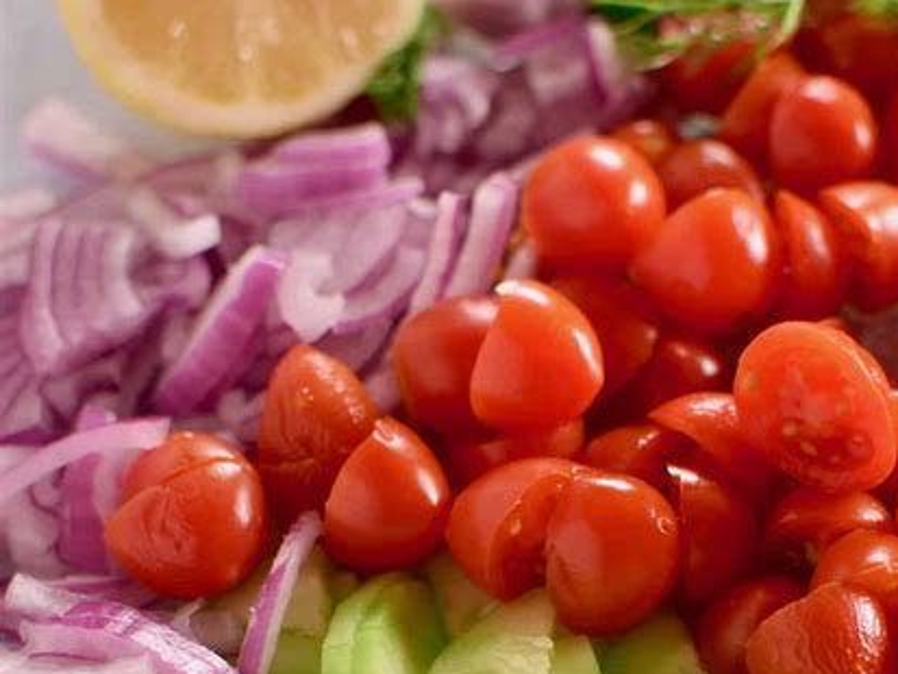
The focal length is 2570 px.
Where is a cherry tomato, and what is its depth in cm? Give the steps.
Position in the image: (816, 407)
Opposite edges: (757, 335), (879, 483)
Size in the image = √((879 − 757)² + (483 − 335)²) = 192 px
Actual size ≈ 2.4 cm
Depth = focal length × actual size / size in the image = 2570 × 2.4 / 192 = 32.1 cm
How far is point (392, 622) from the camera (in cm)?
32.9
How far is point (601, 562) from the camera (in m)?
0.32
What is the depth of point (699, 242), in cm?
35.1
